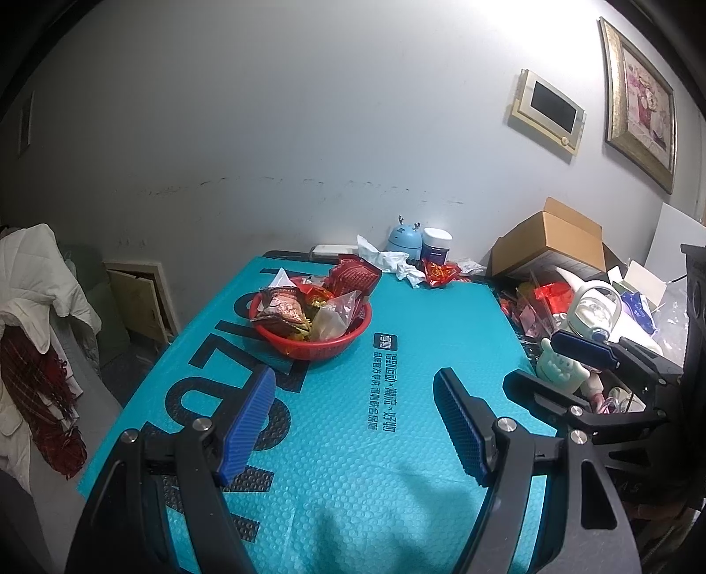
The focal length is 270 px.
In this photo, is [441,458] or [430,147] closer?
[441,458]

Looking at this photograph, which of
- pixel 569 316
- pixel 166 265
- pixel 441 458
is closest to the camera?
pixel 441 458

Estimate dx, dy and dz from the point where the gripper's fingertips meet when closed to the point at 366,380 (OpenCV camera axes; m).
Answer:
(0.020, 0.076, 0.227)

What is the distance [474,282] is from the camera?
2.039ft

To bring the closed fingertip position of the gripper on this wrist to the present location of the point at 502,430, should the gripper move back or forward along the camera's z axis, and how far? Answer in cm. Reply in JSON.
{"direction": "back", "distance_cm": 6.2}

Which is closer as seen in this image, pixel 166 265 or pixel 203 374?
pixel 203 374

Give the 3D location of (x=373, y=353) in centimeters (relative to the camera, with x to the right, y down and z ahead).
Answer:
(3.4, 8.2, 40.4)

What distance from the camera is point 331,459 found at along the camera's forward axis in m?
0.254

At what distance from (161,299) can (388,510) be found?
100.6 cm

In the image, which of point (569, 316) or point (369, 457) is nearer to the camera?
point (369, 457)

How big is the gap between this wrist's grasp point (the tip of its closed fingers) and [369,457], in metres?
0.191

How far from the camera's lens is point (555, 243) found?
17.05 inches

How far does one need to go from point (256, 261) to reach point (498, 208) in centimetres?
63.3

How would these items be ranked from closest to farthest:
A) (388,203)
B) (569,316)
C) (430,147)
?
(569,316) < (430,147) < (388,203)

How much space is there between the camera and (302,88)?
0.493 m

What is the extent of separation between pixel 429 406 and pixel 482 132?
616mm

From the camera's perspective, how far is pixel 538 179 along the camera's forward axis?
54.8 centimetres

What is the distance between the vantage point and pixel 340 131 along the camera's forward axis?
550mm

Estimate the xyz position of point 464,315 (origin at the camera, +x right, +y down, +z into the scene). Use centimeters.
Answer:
(22.2, 3.2, 50.2)

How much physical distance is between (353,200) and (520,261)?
0.427 metres

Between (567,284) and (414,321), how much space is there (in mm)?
367

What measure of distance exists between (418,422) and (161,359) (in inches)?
14.66

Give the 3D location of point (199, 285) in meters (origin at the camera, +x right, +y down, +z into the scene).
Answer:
(-0.513, -0.047, 0.810)

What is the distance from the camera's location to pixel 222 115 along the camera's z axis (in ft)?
1.729

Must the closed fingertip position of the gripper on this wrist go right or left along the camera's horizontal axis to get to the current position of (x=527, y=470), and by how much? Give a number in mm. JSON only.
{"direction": "right", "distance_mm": 48}

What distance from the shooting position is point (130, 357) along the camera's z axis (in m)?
0.897

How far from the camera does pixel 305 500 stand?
21.1 cm
